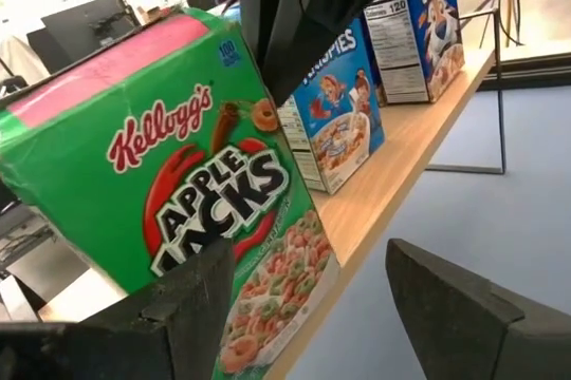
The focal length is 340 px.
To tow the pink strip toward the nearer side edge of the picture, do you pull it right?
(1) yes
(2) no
2
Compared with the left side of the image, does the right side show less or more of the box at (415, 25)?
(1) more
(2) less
1
